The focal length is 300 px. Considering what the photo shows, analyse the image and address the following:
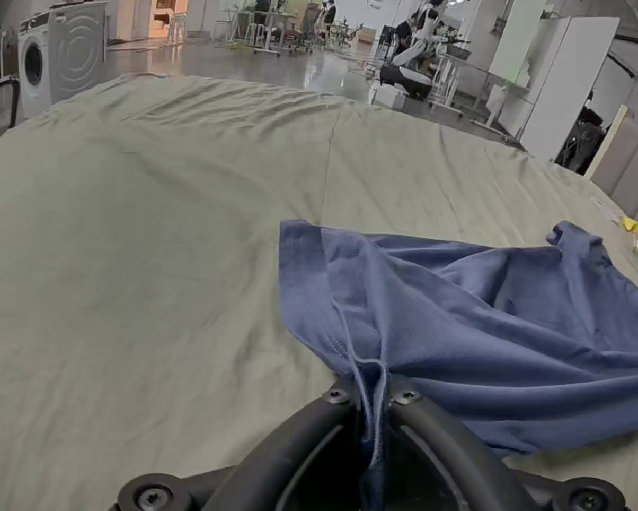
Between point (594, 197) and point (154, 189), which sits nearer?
point (154, 189)

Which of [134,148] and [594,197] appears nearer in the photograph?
[134,148]

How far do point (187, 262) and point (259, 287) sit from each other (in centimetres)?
8.2

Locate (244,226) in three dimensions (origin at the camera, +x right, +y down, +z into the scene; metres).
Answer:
(-0.088, -0.033, 0.349)

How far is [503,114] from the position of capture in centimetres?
335.9

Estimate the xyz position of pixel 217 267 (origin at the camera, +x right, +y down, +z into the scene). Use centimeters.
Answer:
(-10.4, 1.2, 29.9)

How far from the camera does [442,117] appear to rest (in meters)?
3.104

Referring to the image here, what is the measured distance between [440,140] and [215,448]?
0.836 m

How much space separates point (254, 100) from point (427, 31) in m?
3.515

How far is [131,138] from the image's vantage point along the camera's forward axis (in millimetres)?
477

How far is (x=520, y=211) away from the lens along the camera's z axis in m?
0.518

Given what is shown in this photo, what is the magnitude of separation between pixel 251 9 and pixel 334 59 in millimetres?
2063

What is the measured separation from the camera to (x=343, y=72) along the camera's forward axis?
404.5cm

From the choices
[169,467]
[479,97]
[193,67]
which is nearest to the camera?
[169,467]

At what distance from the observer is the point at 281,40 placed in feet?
15.372

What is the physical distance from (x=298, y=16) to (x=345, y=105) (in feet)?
18.710

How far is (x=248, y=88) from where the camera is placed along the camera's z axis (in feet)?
2.660

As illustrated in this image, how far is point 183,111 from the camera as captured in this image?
604 millimetres

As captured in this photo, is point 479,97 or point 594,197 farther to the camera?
point 479,97

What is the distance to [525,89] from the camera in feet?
9.124

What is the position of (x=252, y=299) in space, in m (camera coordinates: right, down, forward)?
(-0.063, 0.041, 0.278)

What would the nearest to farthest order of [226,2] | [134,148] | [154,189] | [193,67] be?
[154,189] → [134,148] → [193,67] → [226,2]

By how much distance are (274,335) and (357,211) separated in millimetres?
220
